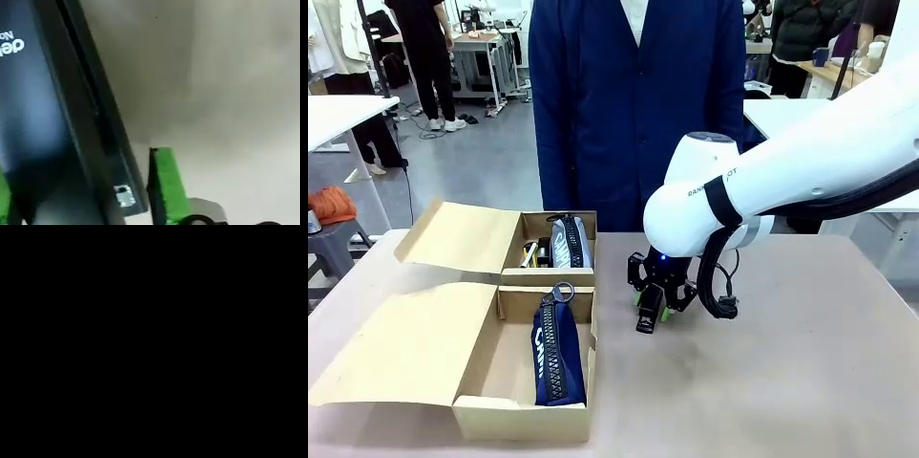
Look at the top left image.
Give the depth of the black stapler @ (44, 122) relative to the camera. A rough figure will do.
Looks like 11 cm.
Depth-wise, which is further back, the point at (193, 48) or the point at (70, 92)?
The point at (193, 48) is deeper.
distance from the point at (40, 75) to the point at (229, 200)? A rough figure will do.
I'd say 12 cm.
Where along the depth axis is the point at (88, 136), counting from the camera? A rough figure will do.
Estimated at 11 cm.
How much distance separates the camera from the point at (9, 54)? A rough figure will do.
10 cm, roughly.
